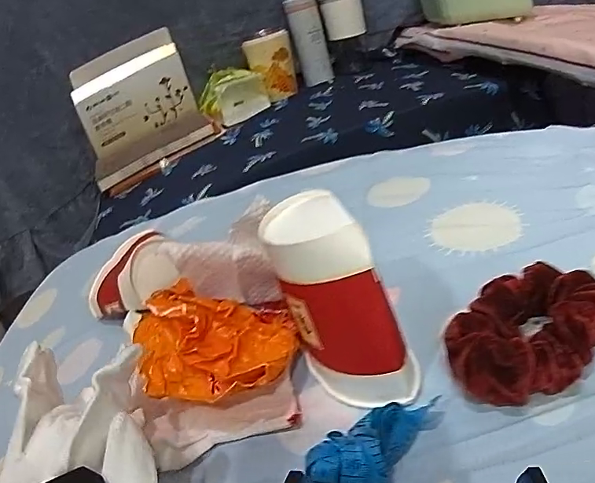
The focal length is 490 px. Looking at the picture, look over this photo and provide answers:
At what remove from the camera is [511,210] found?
31.0 centimetres

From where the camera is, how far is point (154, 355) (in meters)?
0.227

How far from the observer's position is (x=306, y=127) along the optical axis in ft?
2.314

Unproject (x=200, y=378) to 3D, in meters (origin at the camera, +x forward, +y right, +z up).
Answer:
(0.220, -0.047, -0.061)

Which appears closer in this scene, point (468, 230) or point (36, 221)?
point (468, 230)

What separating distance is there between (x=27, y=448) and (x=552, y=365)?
0.658 ft

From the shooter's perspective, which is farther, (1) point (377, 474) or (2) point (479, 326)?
(2) point (479, 326)

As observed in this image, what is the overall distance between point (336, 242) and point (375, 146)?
50.1cm

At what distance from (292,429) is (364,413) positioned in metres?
0.035

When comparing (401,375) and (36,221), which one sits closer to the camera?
(401,375)

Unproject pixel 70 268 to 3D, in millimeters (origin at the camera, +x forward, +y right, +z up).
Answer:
(533, -270, -16)

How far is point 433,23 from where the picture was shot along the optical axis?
91.2 cm

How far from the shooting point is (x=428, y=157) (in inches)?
16.40

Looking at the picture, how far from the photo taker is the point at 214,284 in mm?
250

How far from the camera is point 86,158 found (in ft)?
2.857

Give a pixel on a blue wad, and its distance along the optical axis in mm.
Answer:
[364, 451], 169 mm

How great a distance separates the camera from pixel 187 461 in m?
0.216

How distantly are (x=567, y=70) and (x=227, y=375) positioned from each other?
555 mm
